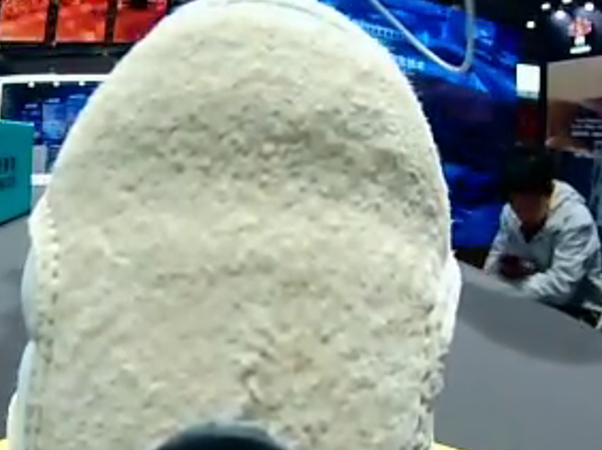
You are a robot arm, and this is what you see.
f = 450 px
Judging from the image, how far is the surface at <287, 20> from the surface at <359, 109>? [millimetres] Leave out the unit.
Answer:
18
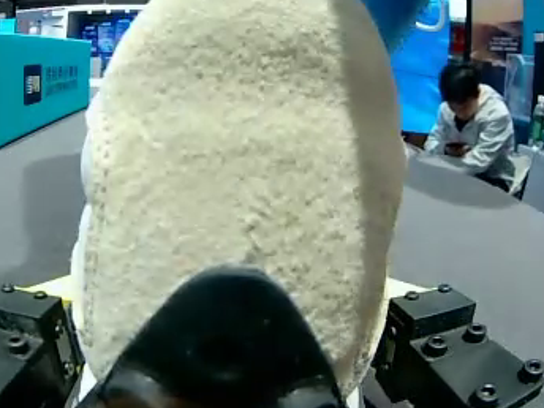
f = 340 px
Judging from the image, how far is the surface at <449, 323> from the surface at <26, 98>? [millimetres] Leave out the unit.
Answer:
482
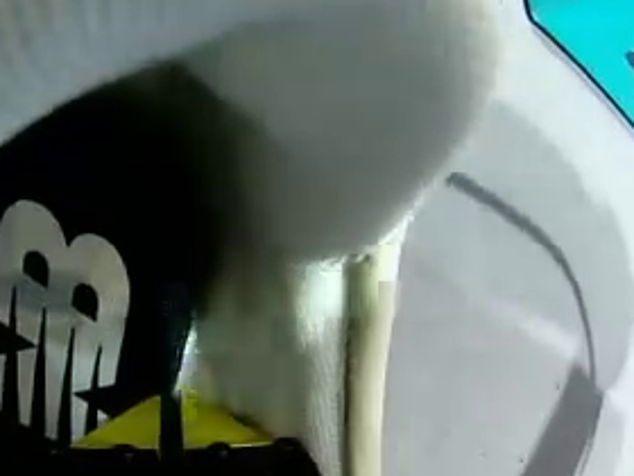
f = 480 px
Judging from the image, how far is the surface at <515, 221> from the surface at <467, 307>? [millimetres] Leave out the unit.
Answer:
59
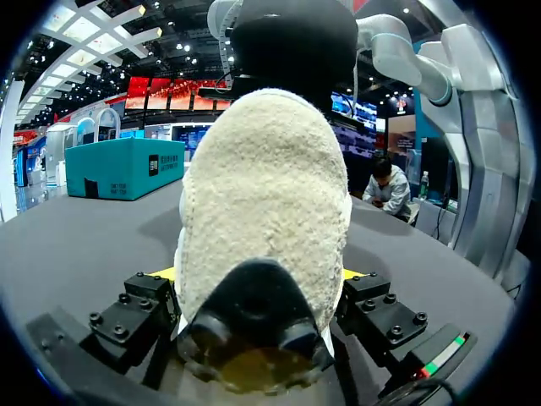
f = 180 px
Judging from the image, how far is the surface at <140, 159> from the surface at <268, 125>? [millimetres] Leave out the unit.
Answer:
399
